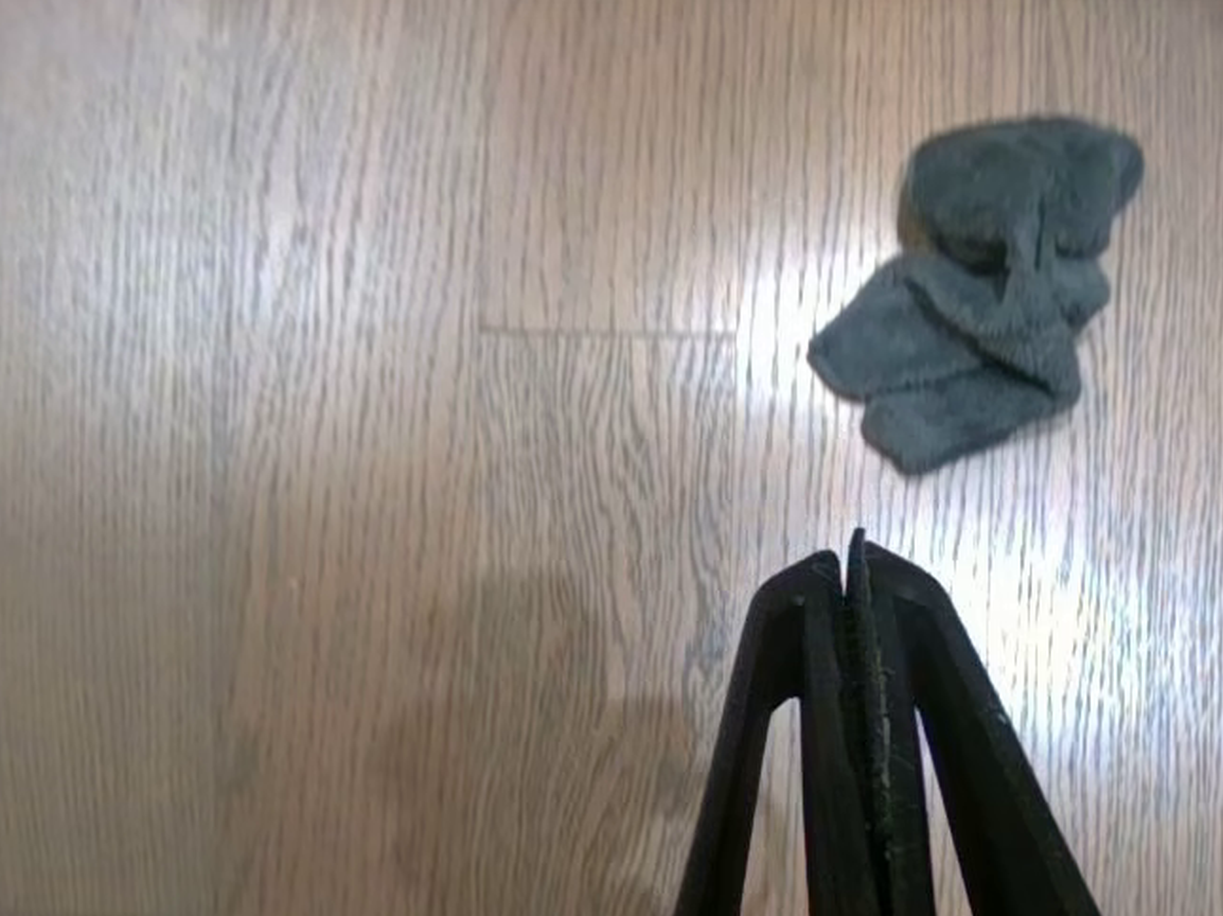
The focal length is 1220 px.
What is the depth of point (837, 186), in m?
0.60
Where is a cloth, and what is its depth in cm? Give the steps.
Location: (981, 284)
Opposite edges: (893, 463), (1079, 118)
Span in the image = √((1079 − 893)² + (463 − 118)²) = 392 px
Real span ≈ 18.3 cm
Depth = focal length × real span / span in the image = 1220 × 18.3 / 392 = 57.0 cm
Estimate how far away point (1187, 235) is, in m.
0.59
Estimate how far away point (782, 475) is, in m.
0.59
